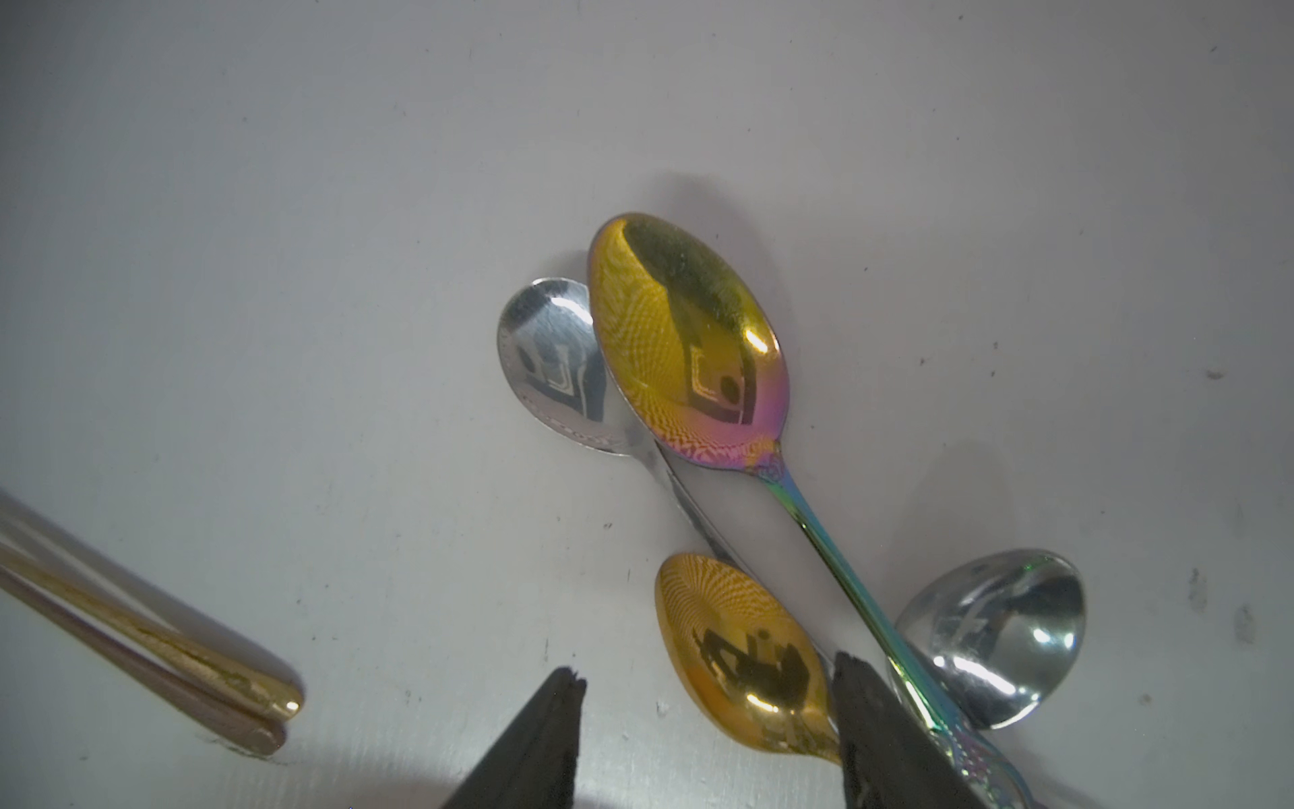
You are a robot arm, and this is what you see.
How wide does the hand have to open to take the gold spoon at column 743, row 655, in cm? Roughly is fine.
3cm
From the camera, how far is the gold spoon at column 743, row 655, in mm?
112mm
